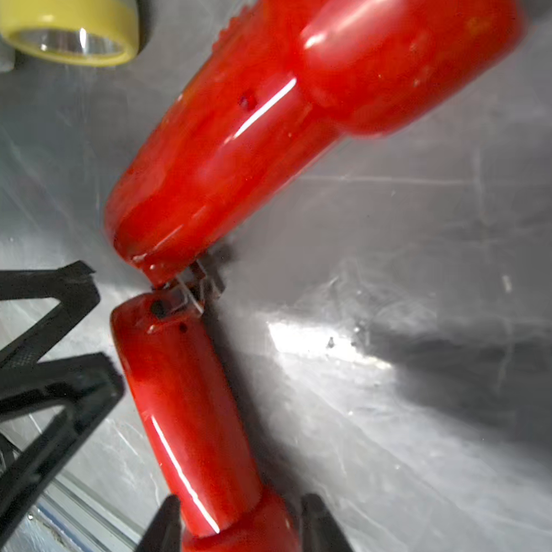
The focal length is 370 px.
The sideways and vertical offset from the gripper's axis to the red flashlight seen at (341, 58) is 19 millimetres to the right and 95 millimetres up.
